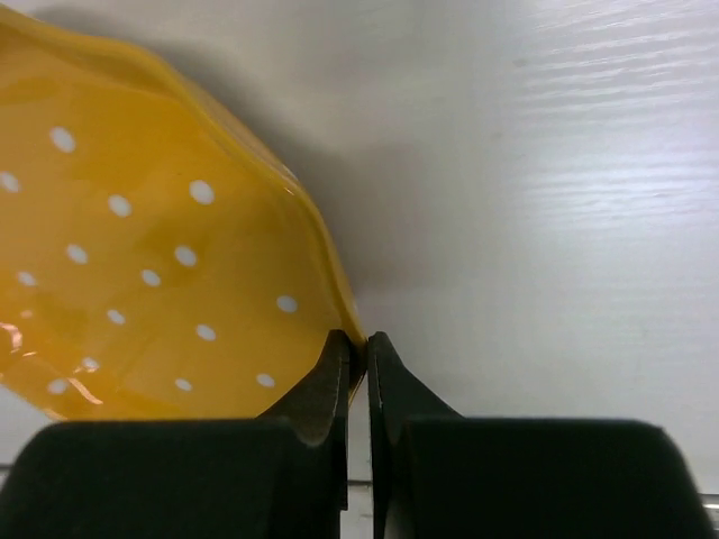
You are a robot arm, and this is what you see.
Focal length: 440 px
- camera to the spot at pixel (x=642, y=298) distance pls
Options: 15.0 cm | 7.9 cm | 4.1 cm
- 15.0 cm
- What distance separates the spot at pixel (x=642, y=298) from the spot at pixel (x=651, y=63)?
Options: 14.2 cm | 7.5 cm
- 7.5 cm
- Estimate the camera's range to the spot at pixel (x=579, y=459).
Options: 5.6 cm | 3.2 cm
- 3.2 cm
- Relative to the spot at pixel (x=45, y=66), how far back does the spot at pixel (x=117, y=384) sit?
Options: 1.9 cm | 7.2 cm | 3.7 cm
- 7.2 cm
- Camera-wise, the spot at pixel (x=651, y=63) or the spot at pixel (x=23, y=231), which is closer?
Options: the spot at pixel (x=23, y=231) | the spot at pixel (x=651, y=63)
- the spot at pixel (x=651, y=63)
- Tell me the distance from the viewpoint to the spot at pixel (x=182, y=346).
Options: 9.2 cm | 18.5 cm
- 18.5 cm
